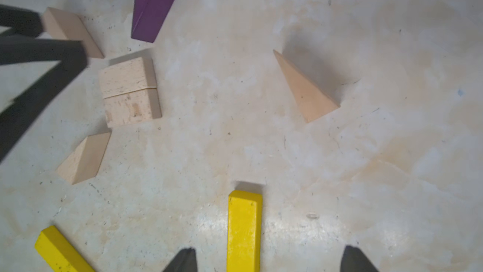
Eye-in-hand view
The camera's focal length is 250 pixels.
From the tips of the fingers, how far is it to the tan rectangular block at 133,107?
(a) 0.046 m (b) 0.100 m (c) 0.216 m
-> (c) 0.216 m
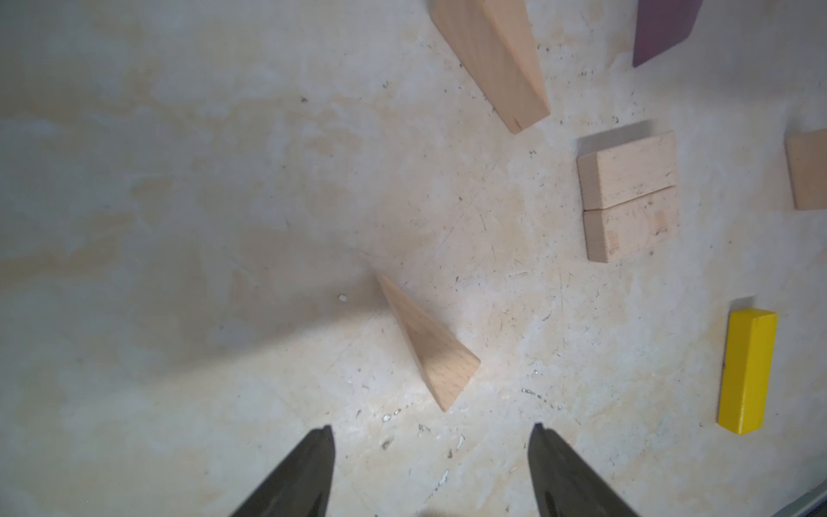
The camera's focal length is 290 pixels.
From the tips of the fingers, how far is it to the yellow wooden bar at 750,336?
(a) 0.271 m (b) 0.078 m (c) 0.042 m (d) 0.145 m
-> (a) 0.271 m
